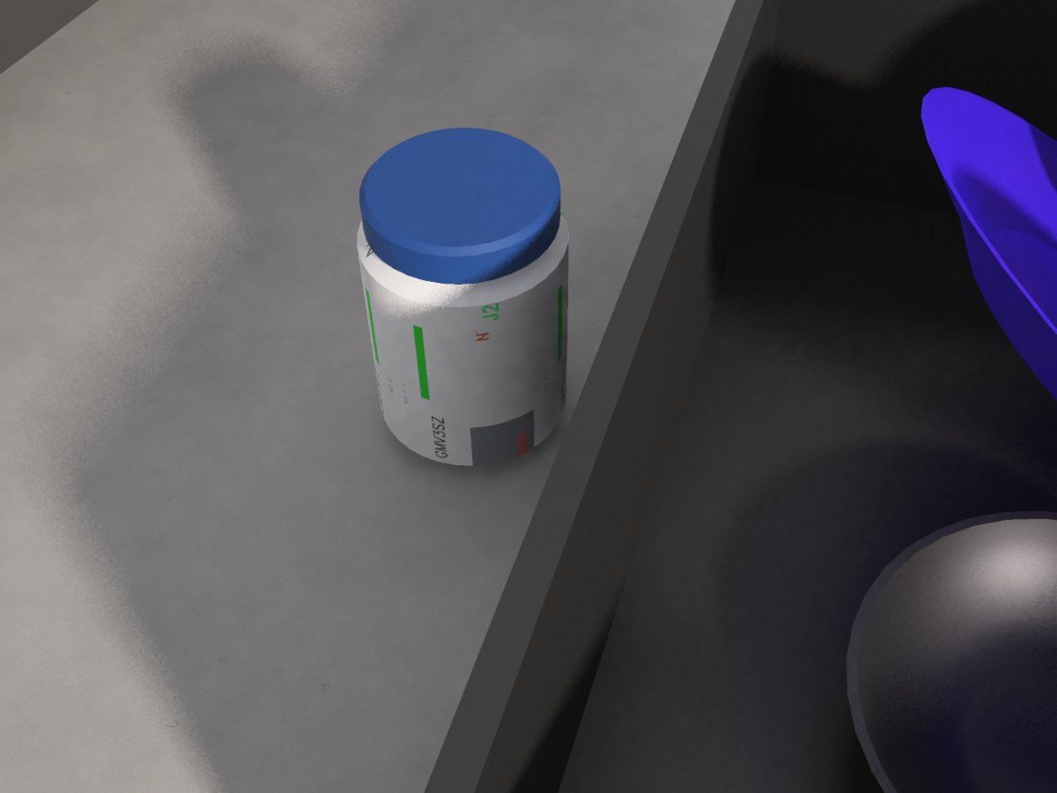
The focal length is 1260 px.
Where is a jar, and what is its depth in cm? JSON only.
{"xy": [466, 293], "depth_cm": 38.2}
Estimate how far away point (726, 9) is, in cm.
64.6
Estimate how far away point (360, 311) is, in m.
0.50
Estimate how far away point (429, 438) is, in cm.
43.3
